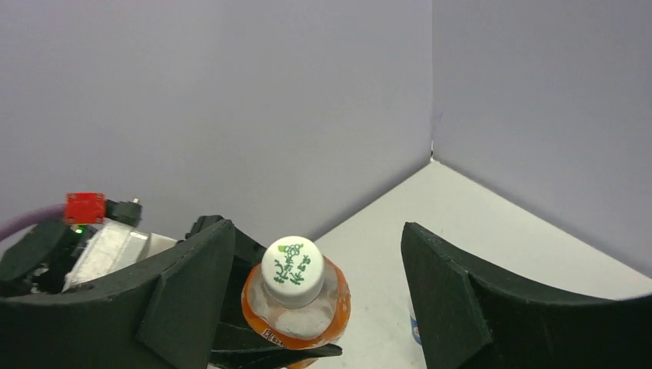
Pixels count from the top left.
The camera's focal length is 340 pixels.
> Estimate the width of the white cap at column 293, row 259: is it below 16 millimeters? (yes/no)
no
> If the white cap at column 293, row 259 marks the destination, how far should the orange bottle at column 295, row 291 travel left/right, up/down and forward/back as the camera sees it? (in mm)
left 2, up 14 and forward 6
